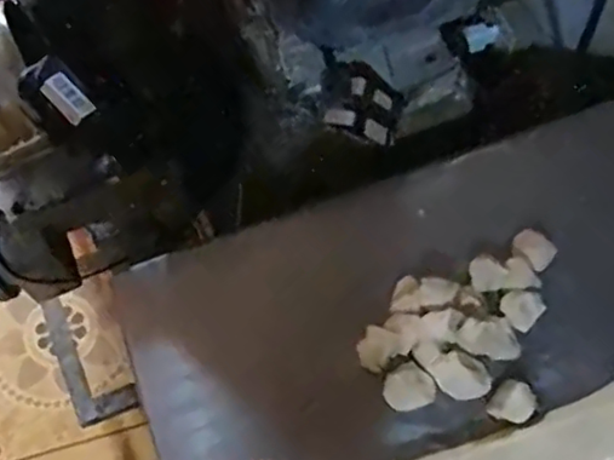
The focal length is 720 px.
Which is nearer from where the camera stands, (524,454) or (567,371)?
(524,454)

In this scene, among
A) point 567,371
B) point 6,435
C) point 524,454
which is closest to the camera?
point 524,454

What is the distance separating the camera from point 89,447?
55.36 inches

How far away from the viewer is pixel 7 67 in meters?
0.69

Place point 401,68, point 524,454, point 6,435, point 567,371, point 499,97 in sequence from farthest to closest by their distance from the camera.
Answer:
point 6,435 > point 499,97 > point 401,68 > point 567,371 > point 524,454

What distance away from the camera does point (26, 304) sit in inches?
60.16

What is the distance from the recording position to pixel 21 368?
1476 mm

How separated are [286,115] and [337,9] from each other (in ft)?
0.57

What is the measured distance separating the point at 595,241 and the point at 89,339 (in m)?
1.11

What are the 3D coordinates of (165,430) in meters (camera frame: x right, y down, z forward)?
(-0.133, 0.188, 0.664)

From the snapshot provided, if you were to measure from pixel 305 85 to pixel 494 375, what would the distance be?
36.5 centimetres

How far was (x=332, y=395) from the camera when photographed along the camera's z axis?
660 millimetres

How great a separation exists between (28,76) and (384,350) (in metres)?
0.41

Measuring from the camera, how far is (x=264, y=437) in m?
0.65

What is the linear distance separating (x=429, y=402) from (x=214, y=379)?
0.20 m

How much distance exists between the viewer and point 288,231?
2.360 feet

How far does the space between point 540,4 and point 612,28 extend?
0.19 meters

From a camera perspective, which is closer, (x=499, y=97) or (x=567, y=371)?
(x=567, y=371)

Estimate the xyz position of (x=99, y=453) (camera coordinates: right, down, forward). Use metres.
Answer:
(-0.412, 0.445, 1.405)

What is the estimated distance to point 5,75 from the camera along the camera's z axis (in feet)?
2.28

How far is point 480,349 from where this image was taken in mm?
672

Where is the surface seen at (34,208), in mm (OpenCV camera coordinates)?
(-291, -23, 749)
